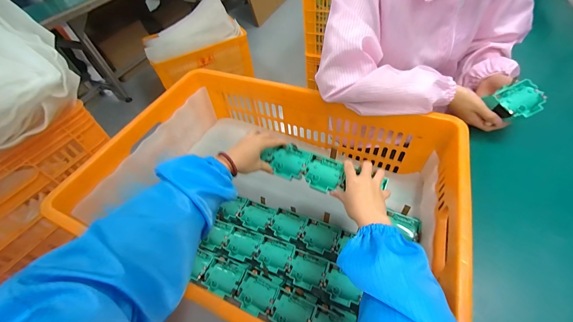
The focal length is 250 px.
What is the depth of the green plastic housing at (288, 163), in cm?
49.7
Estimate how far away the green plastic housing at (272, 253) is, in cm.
52.4
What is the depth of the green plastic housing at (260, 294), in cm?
48.2
